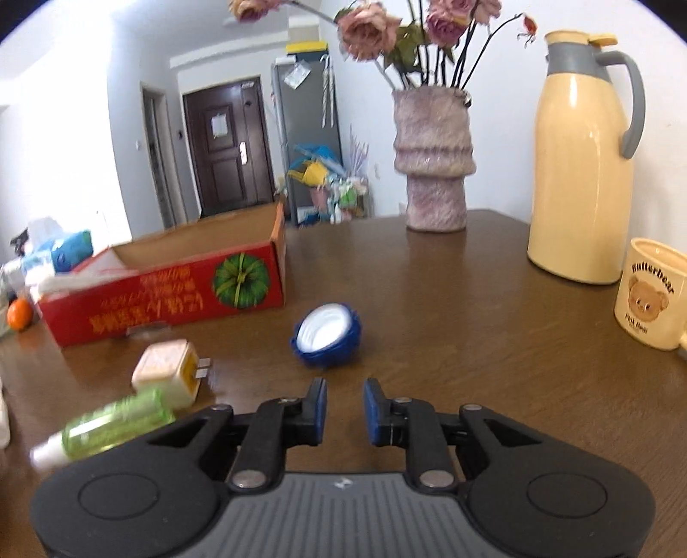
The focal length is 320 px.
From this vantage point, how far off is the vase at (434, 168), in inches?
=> 17.1 in.
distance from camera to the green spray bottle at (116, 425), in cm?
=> The depth is 15.5 cm.
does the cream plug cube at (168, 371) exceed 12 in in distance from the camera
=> no
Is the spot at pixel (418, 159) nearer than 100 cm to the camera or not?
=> yes
